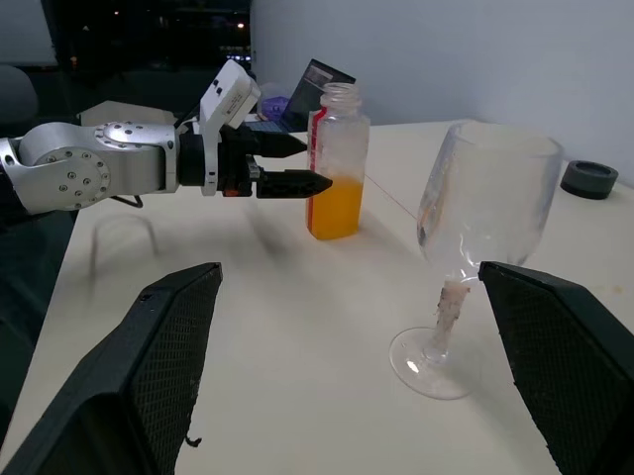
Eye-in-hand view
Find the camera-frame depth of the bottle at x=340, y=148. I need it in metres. 0.388 m
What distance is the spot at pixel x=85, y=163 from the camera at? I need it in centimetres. 30.0 cm
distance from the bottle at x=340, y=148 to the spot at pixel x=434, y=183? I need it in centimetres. 18.7 cm
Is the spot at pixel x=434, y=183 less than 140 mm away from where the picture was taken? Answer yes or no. no
